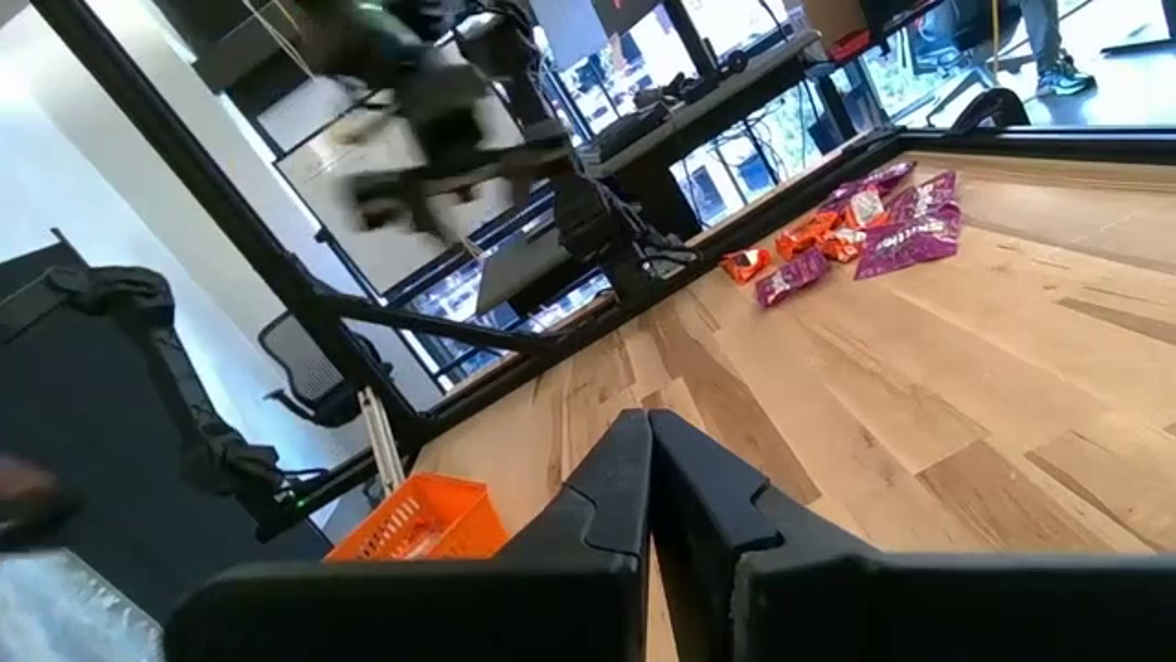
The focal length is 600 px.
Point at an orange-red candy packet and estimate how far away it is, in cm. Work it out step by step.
Pixel: (798, 238)
Opposite edges: (777, 251), (840, 214)
Span in pixels = sqrt((840 - 777)^2 + (251 - 214)^2) = 73 px
Physical span ≈ 7.6 cm
Distance from the camera = focal length * physical span / span in pixels = 600 * 7.6 / 73 = 62.5 cm
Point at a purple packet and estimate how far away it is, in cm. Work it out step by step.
Pixel: (798, 274)
Opposite edges: (757, 300), (823, 256)
Span in pixels = sqrt((823 - 757)^2 + (300 - 256)^2) = 79 px
Physical span ≈ 7.5 cm
Distance from the camera = focal length * physical span / span in pixels = 600 * 7.5 / 79 = 57.0 cm
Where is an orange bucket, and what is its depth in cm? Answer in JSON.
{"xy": [427, 502], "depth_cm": 53.9}
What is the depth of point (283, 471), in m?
0.855
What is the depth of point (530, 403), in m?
0.721
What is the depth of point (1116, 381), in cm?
28.7
